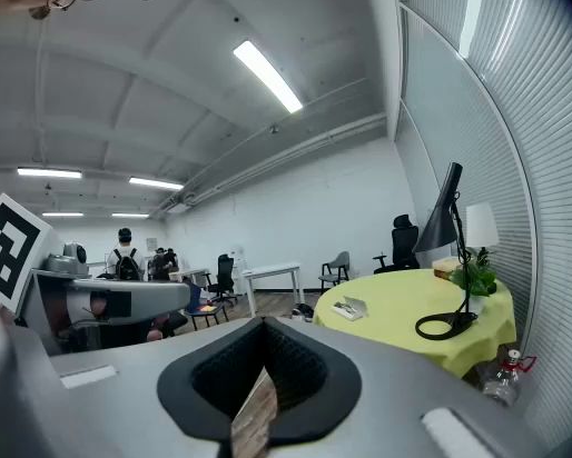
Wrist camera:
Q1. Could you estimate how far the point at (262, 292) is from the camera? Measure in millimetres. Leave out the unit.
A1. 3817

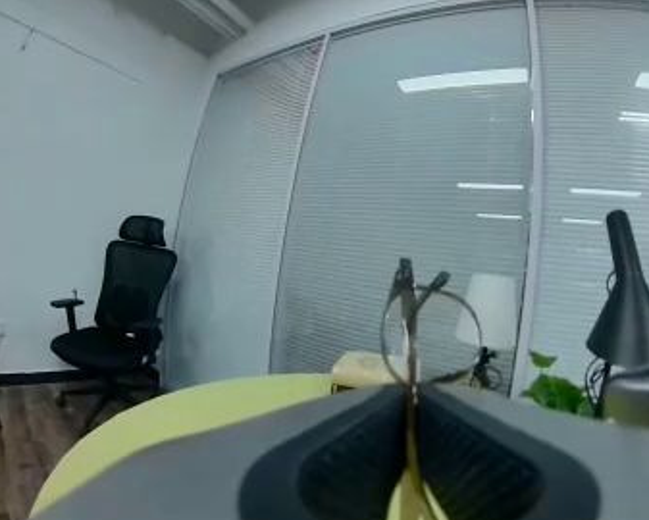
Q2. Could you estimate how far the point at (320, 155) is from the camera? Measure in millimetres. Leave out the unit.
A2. 1359

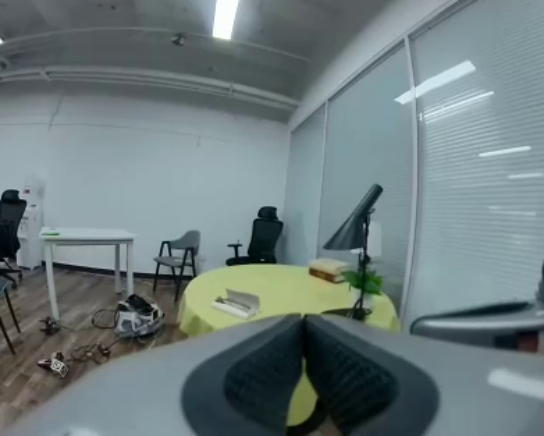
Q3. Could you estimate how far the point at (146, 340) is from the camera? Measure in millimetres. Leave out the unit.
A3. 1426

